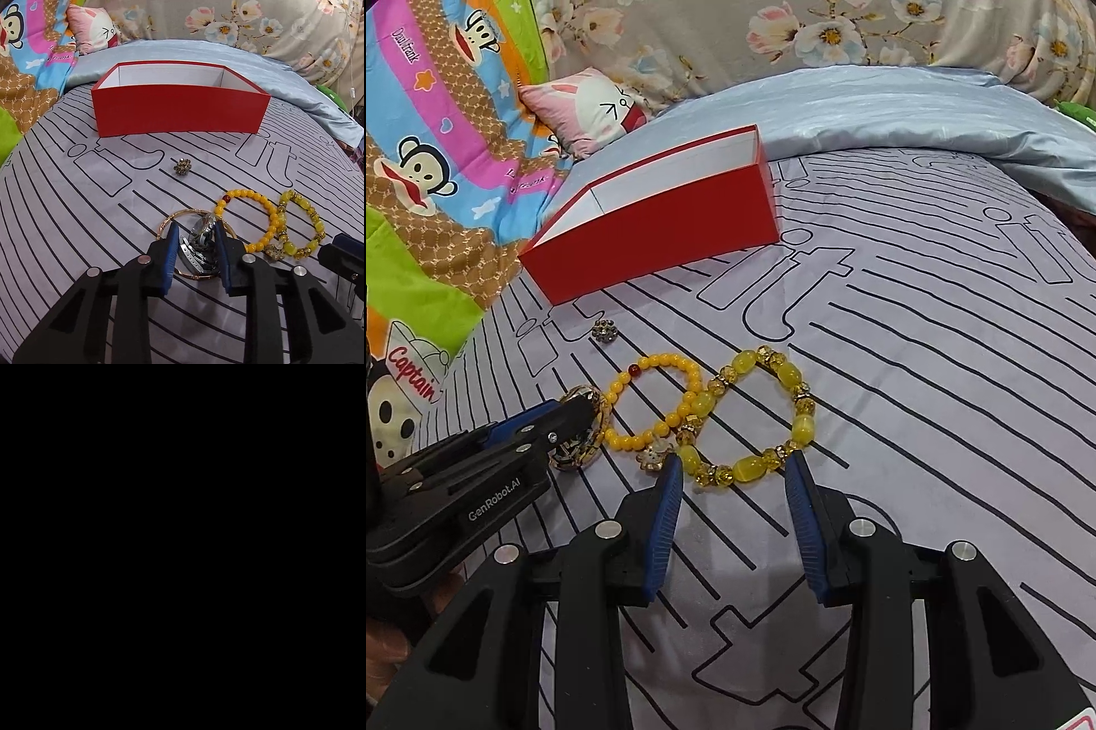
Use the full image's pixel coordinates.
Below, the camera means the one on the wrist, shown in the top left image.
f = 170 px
Question: Is the small gold charm at column 183, row 167 at less than 0.08 m from the camera? Write 1 for yes and 0 for no.
Answer: 0

Question: How far back from the lens is the red box at column 179, row 112? Roughly is fine.
Answer: 0.19 m from the camera.

Question: Find which of the silver watch at column 199, row 246 and the surface at column 269, row 187 lies farther from the camera.
Answer: The surface at column 269, row 187 is the more distant one.

Question: Of the surface at column 210, row 224 and the surface at column 179, row 77, which one is farther from the camera?
Answer: The surface at column 179, row 77 is further away.

Question: What is the Euclidean distance between the silver watch at column 199, row 246 and the red box at column 179, row 112? Roughly is fine.
Answer: I get 0.15 m.

